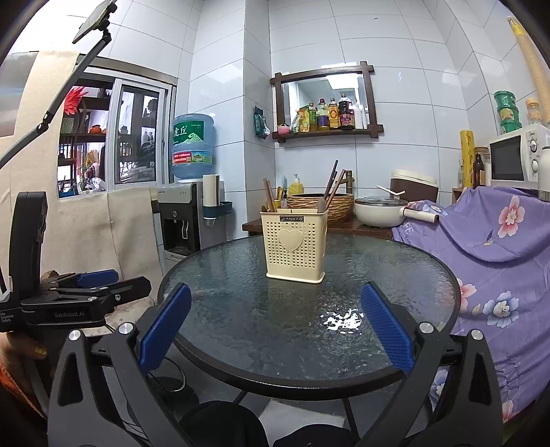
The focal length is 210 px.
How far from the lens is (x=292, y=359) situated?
234mm

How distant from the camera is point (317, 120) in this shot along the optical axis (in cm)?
128.1

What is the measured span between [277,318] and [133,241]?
42.75 inches

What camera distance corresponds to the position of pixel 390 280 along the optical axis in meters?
0.425

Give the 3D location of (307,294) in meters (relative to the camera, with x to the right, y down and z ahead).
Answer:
(0.064, 0.146, 0.403)

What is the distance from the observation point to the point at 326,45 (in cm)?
117.3

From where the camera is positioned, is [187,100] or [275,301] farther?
[187,100]

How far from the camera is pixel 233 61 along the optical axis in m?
1.095

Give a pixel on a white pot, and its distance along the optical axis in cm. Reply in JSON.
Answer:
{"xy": [378, 210], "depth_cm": 88.2}

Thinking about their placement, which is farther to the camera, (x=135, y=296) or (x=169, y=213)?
(x=169, y=213)

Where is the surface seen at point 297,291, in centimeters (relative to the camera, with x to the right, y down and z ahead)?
(4.7, 14.5, 42.1)

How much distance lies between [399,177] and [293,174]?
2.465 ft

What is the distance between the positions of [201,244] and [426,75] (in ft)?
6.190

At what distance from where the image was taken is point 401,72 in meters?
1.005

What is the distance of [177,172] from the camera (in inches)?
44.43

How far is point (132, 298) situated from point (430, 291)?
0.501m

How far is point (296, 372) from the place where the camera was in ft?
0.689

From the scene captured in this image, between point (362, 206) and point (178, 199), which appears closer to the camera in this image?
point (362, 206)
